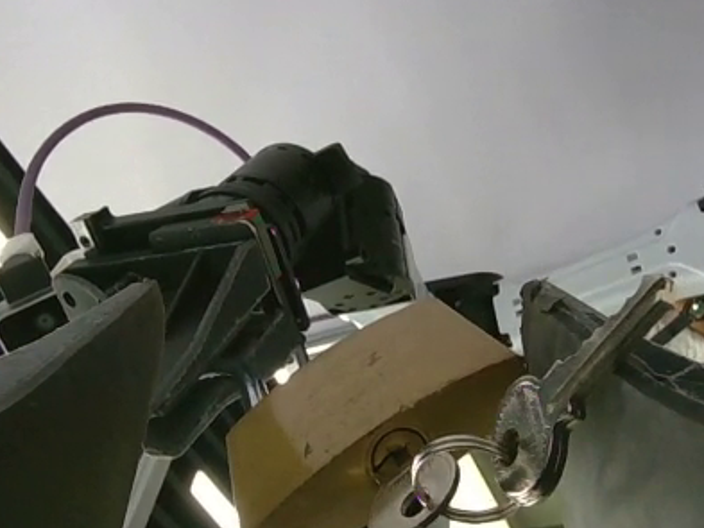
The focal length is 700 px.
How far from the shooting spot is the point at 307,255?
1.293 ft

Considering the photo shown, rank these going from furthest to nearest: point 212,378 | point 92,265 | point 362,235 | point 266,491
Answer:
1. point 362,235
2. point 92,265
3. point 212,378
4. point 266,491

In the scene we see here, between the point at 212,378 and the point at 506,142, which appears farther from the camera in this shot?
the point at 506,142

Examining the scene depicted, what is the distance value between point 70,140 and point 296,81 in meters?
0.31

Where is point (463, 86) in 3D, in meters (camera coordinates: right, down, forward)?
(0.128, -0.204, 0.793)

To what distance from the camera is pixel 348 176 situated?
1.322ft

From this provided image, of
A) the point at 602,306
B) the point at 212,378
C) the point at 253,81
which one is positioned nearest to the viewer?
the point at 212,378

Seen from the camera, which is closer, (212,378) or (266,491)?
(266,491)

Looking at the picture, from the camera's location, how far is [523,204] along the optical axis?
34.79 inches

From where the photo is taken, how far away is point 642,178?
0.84 metres

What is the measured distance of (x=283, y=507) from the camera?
132 mm

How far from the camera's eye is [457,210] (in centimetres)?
89.9

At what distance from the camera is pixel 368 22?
0.76m

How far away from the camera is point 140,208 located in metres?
0.95

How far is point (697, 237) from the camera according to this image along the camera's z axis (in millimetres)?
507

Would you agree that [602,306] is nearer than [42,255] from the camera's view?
No

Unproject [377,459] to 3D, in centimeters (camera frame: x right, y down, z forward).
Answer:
(0.5, 3.6, 13.4)

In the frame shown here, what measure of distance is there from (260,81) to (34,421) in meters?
0.77

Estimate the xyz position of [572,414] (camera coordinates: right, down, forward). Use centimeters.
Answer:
(3.3, 2.2, 10.6)

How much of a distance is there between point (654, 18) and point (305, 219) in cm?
56.2

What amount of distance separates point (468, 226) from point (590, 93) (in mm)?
228

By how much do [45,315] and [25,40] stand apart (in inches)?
24.50
